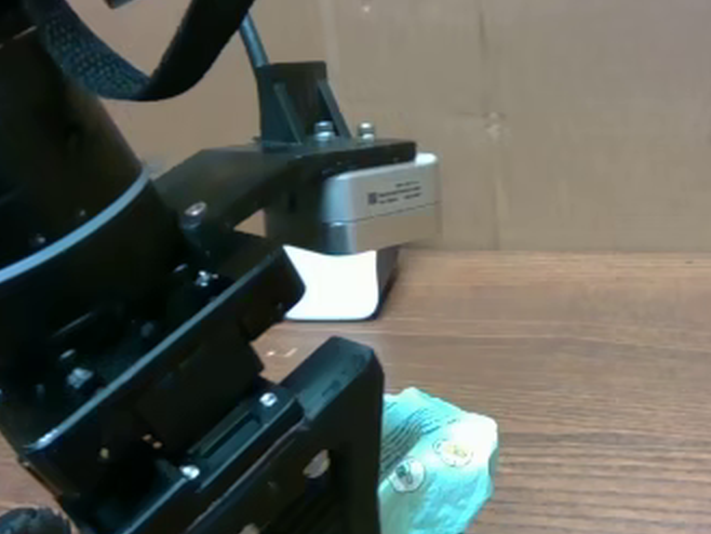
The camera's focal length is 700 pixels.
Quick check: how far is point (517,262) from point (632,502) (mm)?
306
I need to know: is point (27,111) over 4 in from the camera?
Yes.
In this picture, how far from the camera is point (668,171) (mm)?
564
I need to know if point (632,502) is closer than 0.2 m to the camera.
No.
